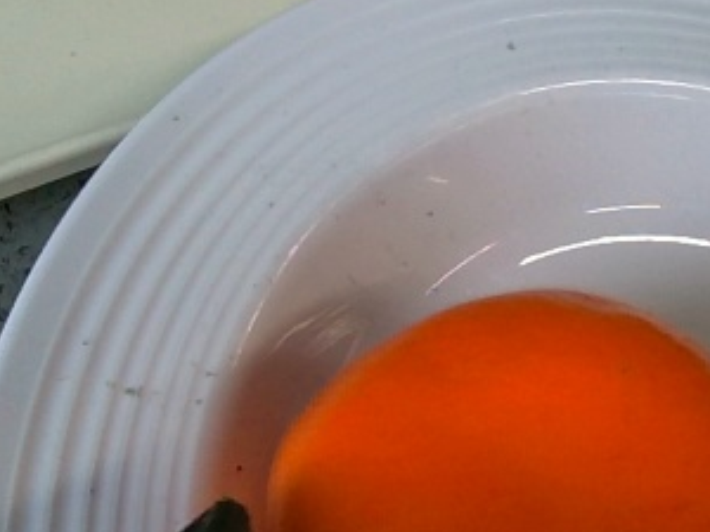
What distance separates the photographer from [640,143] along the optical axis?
6.63 inches

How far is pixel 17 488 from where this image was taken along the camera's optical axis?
0.122 metres

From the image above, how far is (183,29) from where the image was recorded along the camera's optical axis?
19.7 cm

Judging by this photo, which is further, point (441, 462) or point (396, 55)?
point (396, 55)

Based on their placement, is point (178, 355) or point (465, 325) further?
point (178, 355)

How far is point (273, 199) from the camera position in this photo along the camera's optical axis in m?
0.149

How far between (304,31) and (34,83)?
0.193ft

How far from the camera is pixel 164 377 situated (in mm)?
134

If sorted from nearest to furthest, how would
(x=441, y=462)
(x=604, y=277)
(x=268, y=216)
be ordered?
(x=441, y=462) → (x=268, y=216) → (x=604, y=277)

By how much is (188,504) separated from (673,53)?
0.369 feet

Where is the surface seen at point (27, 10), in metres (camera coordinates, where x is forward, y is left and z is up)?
(0.196, 0.062, 0.049)

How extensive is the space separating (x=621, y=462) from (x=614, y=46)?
9.4 centimetres

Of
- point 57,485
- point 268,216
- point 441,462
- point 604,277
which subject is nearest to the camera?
point 441,462

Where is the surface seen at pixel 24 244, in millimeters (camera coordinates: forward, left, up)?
(176, 57, 3)

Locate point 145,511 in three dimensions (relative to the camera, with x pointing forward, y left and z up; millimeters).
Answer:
(126, 27, -32)

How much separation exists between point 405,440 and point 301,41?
0.262ft

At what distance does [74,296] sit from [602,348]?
72mm

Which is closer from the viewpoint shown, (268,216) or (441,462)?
(441,462)

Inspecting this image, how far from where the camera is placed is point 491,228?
0.167 metres

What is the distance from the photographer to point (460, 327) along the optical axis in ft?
0.355

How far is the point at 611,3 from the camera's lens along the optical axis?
16.7 centimetres

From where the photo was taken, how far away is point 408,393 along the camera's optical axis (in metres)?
0.104
